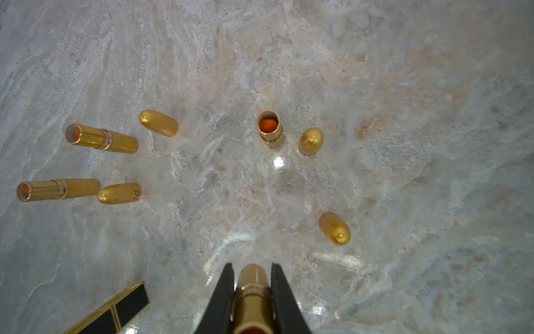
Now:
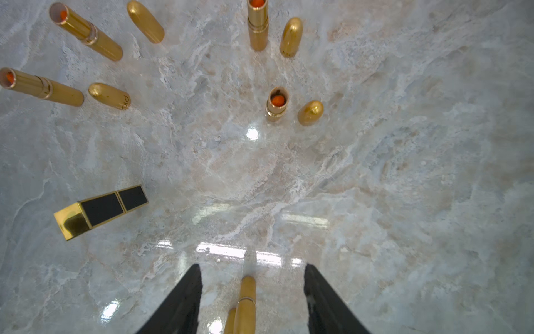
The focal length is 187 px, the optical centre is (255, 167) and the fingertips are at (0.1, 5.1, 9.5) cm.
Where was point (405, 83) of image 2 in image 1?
[462, 191]
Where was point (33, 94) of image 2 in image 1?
[49, 198]
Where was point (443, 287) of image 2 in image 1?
out of view
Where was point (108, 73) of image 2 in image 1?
[124, 164]
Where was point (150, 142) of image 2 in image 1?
[156, 236]
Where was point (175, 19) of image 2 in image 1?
[189, 114]
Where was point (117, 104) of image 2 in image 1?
[126, 200]
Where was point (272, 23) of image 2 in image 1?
[289, 118]
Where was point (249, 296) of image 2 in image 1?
out of view
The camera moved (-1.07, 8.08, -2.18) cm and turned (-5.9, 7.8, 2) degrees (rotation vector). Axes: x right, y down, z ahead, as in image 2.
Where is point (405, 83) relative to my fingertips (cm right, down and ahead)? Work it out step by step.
Match in image 1: (462, 191)
Lens distortion: small, but non-square pixels can throw off triangulation
Depth ≈ 20.2 cm
Right of the camera ≈ 16.3 cm
Down from the camera ≈ -8.5 cm
Offset = (right, down, depth) - fingertips = (16.3, -8.5, 20.2) - (0.1, 5.1, 9.5) = (16.2, -13.6, 10.7) cm
Would closing now pinch that exact spot? no
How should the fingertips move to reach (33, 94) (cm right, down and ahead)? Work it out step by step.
Match in image 1: (49, 198)
Lens distortion: small
Without the rotation = (49, 198) rotated by (5.9, -7.8, -2) degrees = (-12, 191)
Parallax in y = 191 - 94 = 97 px
Pixels from centre = 191 - 167 = 24 px
Depth = (focal length × move down - pixels from centre × move ahead) / parallax = (187 × 8.08 - 24 × (-2.18)) / 97 = (1510.96 - (-52.32)) / 97 = 1563.28 / 97 = 16.1 cm
Right of the camera ≈ -19.2 cm
Down from the camera ≈ -5.9 cm
Offset = (right, down, depth) - fingertips = (-19.2, -5.9, 16.1) - (0.1, 5.1, 9.5) = (-19.3, -11.0, 6.6) cm
Would closing now pinch that exact spot? no
